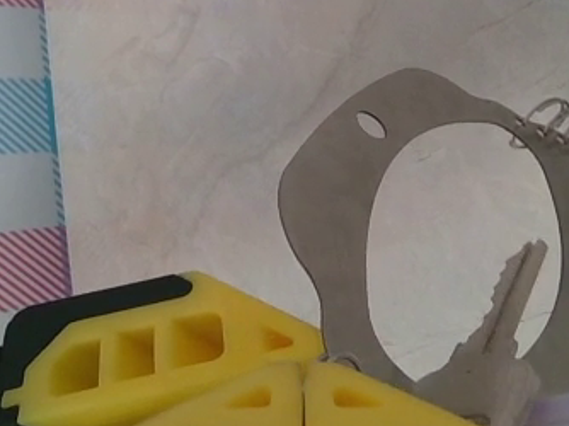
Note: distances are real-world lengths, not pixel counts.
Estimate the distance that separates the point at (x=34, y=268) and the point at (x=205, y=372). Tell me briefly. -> About 697 millimeters.
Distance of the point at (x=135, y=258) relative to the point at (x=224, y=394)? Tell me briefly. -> 518 millimeters or so.
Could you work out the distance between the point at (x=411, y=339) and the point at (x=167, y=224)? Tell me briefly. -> Around 257 millimeters.
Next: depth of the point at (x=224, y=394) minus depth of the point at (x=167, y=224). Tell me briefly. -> Close to -449 millimeters.
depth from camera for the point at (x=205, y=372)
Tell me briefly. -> About 121 millimeters.
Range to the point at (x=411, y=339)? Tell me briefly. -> 335 millimeters, roughly.
